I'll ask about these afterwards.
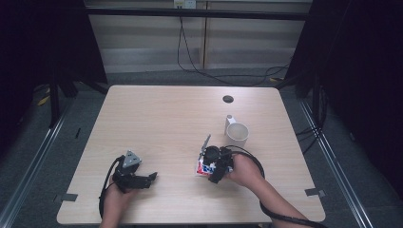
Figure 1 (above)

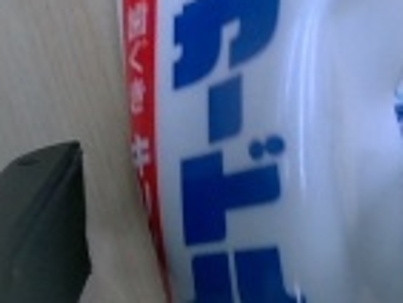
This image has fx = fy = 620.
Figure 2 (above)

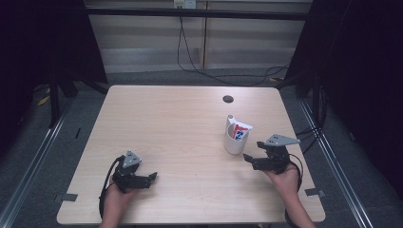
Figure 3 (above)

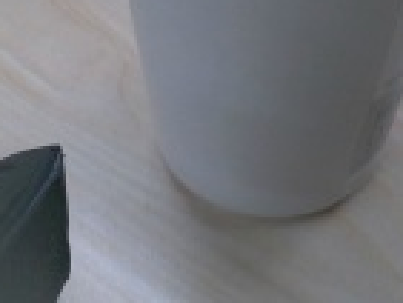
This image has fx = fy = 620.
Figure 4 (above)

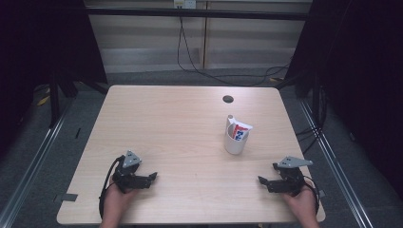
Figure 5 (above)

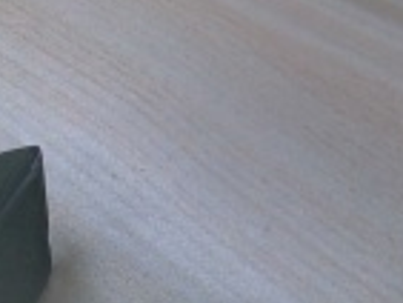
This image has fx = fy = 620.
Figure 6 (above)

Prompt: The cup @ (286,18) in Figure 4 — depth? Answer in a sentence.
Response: The camera is separated from the cup @ (286,18) in Figure 4 by 11 cm.

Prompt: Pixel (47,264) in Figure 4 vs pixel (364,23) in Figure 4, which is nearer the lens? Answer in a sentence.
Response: When pixel (47,264) in Figure 4 and pixel (364,23) in Figure 4 are compared by distance to the camera, the closer is pixel (47,264) in Figure 4.

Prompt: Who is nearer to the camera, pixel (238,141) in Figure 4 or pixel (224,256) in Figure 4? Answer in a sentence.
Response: Depth-wise, of pixel (238,141) in Figure 4 and pixel (224,256) in Figure 4, the nearer is pixel (238,141) in Figure 4.

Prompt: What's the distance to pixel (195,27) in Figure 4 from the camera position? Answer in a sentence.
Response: The camera sees pixel (195,27) in Figure 4 at a depth of 12 cm.

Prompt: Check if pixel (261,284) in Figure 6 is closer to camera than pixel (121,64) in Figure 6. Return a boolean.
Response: True

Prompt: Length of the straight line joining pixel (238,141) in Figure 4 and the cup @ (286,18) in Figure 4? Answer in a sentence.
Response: From pixel (238,141) in Figure 4 to the cup @ (286,18) in Figure 4 it is 4 cm.

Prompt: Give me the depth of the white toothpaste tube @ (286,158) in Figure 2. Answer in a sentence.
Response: Looking through the camera, the white toothpaste tube @ (286,158) in Figure 2 is about 7 cm away.

